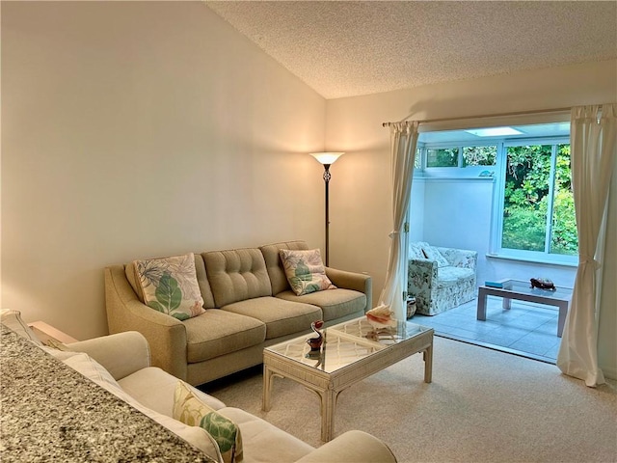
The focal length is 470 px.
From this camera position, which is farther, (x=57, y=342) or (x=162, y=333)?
(x=162, y=333)

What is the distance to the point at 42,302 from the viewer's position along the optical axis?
10.6 ft

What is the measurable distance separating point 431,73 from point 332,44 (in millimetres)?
941

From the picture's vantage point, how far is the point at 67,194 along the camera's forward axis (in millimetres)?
3270

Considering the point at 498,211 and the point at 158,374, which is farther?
the point at 498,211

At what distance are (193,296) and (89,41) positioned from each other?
195 centimetres

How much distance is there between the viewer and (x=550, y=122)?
378 centimetres

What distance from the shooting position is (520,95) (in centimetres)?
394

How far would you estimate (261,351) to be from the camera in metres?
3.44

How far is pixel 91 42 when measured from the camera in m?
3.31

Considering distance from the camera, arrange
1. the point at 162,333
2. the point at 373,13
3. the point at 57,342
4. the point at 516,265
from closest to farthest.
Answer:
the point at 57,342 → the point at 162,333 → the point at 373,13 → the point at 516,265

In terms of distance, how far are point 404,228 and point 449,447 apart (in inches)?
97.7

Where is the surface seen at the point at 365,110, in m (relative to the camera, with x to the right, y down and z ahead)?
(0.61, -1.28, 4.96)

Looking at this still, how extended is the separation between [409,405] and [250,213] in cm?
231

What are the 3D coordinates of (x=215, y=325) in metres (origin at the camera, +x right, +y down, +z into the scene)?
(-0.64, 0.65, 3.24)

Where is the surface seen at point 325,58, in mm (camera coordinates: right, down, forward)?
(155, -1587, 4309)

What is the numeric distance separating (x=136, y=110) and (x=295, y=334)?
2.12 meters

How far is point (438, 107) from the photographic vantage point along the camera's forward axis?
443 centimetres

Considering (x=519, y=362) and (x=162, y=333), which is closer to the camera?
(x=162, y=333)

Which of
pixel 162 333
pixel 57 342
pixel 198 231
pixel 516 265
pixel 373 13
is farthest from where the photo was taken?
pixel 516 265

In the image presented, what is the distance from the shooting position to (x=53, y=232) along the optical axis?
10.6ft

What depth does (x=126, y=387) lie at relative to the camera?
90.0 inches

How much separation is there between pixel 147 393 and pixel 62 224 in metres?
1.63
